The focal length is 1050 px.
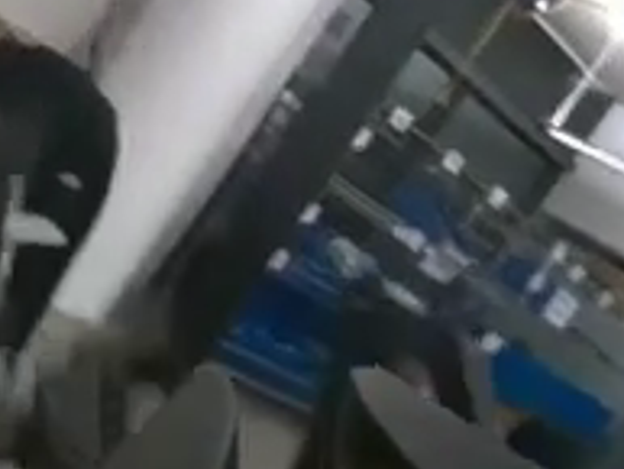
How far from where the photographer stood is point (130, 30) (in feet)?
16.313

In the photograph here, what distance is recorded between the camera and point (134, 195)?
5.098m

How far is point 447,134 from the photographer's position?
5.793 meters

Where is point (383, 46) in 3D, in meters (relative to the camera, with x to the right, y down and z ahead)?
(0.047, -0.128, 0.722)

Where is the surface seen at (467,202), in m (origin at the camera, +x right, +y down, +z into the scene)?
(0.824, -0.177, 5.814)

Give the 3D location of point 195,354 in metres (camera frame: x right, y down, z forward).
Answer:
(-0.083, 0.084, 0.733)

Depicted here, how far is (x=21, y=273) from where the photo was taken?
2.550 m

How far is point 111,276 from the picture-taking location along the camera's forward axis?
5157 mm

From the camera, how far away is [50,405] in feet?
1.017

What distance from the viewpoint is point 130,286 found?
17.058 ft

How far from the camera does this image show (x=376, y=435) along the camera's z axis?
0.299 ft

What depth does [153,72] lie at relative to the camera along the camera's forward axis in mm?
5001
